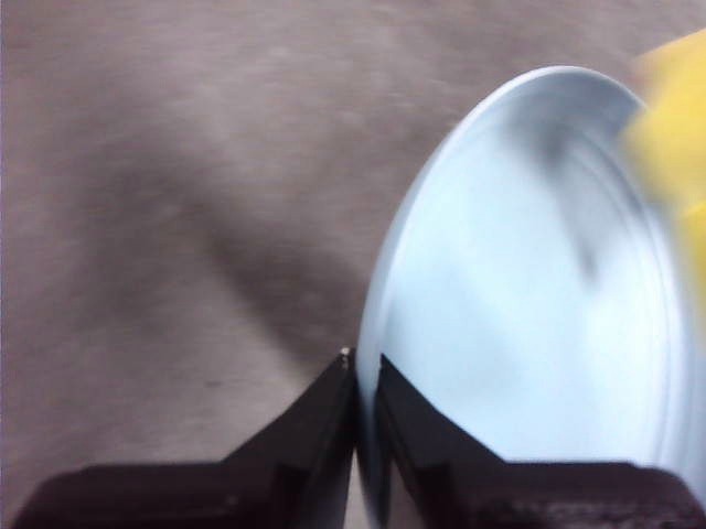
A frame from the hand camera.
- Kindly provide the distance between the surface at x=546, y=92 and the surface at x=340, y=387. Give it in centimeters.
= 13.0
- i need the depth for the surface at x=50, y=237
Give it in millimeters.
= 288
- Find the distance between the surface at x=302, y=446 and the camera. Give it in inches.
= 3.3
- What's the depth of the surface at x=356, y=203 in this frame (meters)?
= 0.328
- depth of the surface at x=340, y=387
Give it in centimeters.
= 10.7
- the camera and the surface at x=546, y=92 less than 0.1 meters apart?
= no
